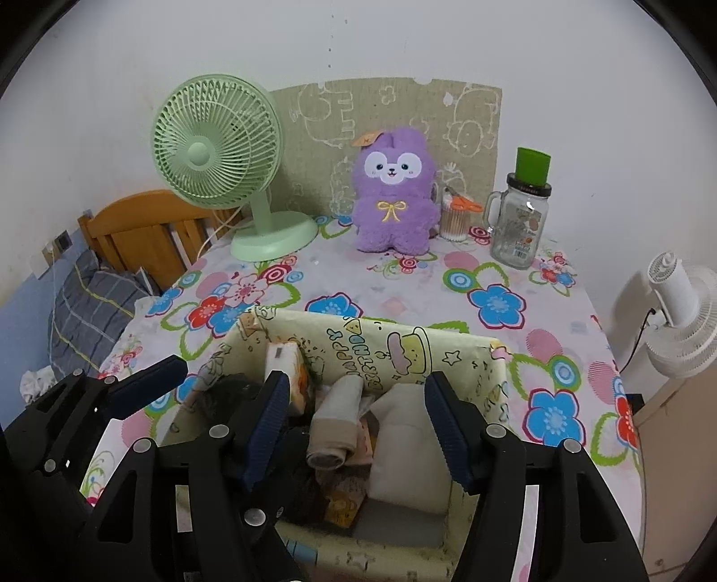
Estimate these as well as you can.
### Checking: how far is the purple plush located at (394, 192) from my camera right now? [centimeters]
approximately 38.8 centimeters

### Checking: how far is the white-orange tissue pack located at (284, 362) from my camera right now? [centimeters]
approximately 19.1 centimeters

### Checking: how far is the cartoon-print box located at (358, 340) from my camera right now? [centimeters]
approximately 19.7 centimeters

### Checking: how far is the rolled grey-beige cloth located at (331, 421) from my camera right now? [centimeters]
approximately 16.4 centimeters

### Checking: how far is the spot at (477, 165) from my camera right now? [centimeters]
approximately 42.4 centimeters

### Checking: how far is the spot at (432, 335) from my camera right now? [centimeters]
approximately 17.9 centimeters

